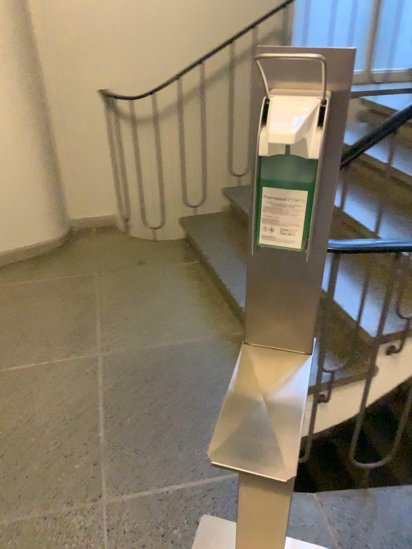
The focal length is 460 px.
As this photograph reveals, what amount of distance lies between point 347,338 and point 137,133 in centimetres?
195

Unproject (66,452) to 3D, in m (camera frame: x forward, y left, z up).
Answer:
(1.64, 0.50, -0.66)

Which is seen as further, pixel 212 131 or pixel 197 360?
pixel 212 131

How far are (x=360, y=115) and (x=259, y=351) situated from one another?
261 cm

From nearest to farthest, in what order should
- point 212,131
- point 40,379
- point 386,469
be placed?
1. point 386,469
2. point 40,379
3. point 212,131

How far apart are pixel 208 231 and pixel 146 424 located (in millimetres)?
1385

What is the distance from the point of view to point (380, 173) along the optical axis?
2508mm

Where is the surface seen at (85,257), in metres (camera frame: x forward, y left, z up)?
(2.88, 0.76, 0.07)

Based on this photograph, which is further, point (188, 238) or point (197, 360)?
point (188, 238)

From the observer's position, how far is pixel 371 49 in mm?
3004

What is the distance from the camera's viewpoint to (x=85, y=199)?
3.13m

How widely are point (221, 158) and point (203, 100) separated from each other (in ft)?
1.33

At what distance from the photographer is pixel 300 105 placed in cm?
58

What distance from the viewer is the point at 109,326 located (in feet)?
7.47

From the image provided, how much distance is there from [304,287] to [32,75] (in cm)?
244

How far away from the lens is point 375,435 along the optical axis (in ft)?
4.95

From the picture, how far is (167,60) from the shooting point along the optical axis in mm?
2848

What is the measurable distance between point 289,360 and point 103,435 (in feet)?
3.63

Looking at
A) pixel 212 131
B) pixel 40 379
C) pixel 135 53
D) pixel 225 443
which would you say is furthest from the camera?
pixel 212 131

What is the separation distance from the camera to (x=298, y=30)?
3.15 meters

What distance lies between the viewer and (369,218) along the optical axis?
7.15 feet

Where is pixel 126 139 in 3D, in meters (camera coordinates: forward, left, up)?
(3.01, 0.52, 0.85)
